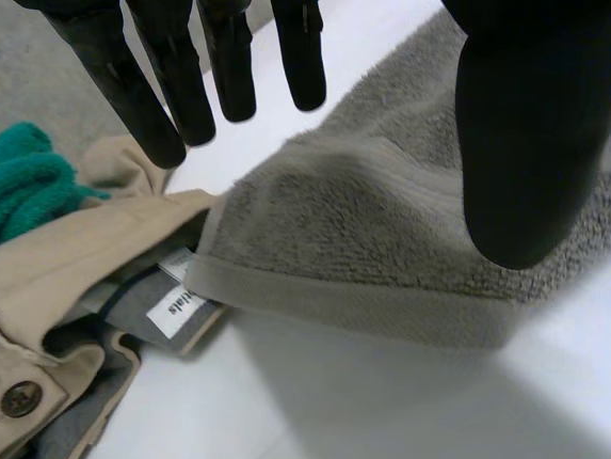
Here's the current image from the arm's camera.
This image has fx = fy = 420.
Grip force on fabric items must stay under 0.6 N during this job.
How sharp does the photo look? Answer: It is somewhat soft and grainy, though the towel's texture is still visible.
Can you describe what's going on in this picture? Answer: Black robotic fingers reach in from the top over a grey terry towel lying on a smooth white surface. To the left is a beige garment with a button and labels showing, and a fuzzy teal cloth sits beside it.
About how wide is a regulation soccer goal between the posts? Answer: About 7.32 metres (24 feet)
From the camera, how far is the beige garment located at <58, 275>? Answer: Roughly 21.0 centimeters
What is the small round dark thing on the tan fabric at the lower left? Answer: A button
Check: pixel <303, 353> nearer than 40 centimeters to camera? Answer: Yes
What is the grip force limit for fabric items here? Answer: 0.6 N
